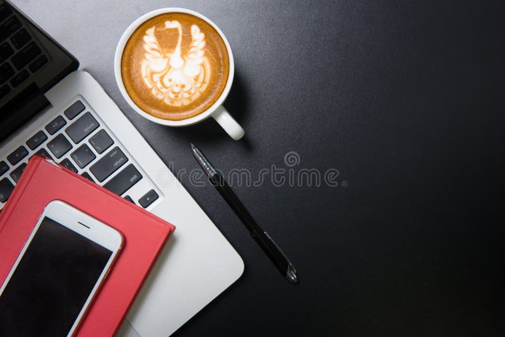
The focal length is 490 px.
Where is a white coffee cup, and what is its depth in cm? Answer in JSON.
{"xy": [200, 117], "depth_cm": 38.5}
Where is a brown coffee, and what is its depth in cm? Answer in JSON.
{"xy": [174, 65], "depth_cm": 39.5}
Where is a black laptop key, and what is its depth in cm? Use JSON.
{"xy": [124, 180], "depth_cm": 40.3}
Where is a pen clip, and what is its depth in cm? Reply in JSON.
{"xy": [280, 251], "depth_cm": 42.9}
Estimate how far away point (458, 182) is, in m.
0.44
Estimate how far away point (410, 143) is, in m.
0.44
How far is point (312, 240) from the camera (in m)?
0.43
